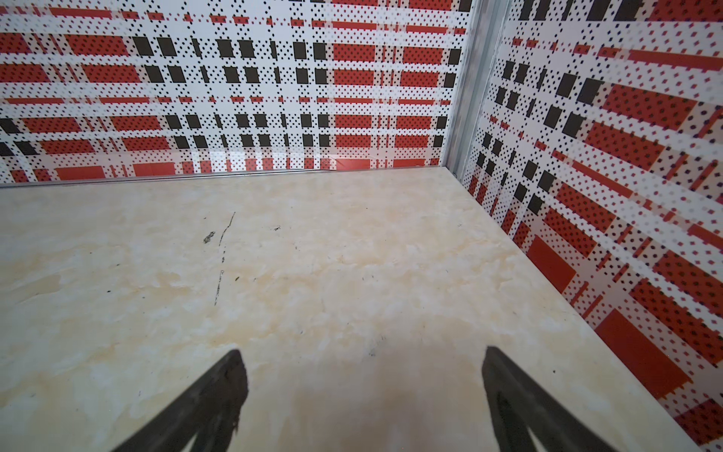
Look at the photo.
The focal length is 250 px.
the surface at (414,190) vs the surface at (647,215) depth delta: 18.2 cm
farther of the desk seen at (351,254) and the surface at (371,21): the surface at (371,21)
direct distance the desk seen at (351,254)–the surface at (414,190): 17.5 cm
